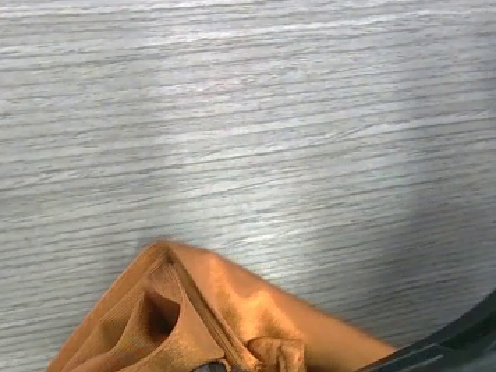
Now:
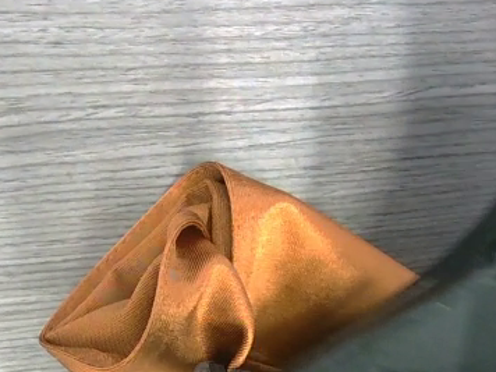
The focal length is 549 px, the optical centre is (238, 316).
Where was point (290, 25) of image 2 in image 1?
[230, 80]
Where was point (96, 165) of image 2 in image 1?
[54, 227]
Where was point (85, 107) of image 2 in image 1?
[38, 173]
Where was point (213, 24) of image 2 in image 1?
[156, 84]
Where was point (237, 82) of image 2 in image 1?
[184, 137]
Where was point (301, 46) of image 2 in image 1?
[243, 98]
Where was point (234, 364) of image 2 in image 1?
moved
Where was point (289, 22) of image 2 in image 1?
[228, 77]
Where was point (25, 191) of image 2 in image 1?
out of view
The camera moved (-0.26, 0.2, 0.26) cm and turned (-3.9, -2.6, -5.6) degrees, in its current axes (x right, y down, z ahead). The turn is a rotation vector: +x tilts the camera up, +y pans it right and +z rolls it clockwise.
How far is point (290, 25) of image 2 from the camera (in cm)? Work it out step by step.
Match in image 1: (230, 80)
Lens distortion: small
With the camera's turn undone = (230, 80) rotated by (3.9, 2.6, 5.6) degrees = (281, 36)
Parallax in y = 36 - 25 = 11 px
Pixels from centre = 36 - 316 = -280 px
Depth = (focal length × move down - pixels from centre × move ahead) / parallax = (549 × 0.2 - (-280) × 0.26) / 11 = (109.8 - (-72.8)) / 11 = 182.6 / 11 = 16.6 cm
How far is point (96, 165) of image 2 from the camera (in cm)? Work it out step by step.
Match in image 1: (54, 227)
Lens distortion: small
With the camera's turn undone = (54, 227) rotated by (3.9, 2.6, 5.6) degrees = (90, 173)
Parallax in y = 173 - 165 = 8 px, too small to triangulate
Estimated depth ≈ 16.1 cm
